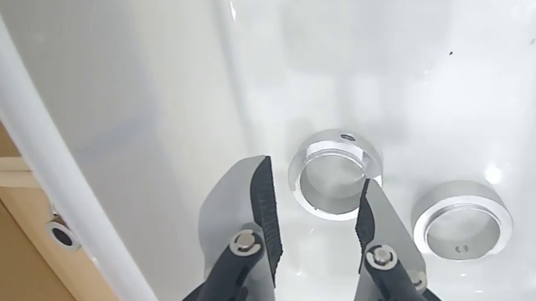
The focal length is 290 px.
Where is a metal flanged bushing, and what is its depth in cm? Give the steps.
Position in the image: (332, 165)
Endpoints: (306, 209), (361, 137)
Apparent span = √((361 − 306)² + (209 − 137)²) = 91 px
Real span ≈ 5.0 cm
Depth = focal length × real span / apparent span = 290 × 5.0 / 91 = 15.9 cm
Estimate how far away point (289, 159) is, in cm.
16.1
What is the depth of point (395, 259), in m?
0.090
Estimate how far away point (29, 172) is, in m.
0.111
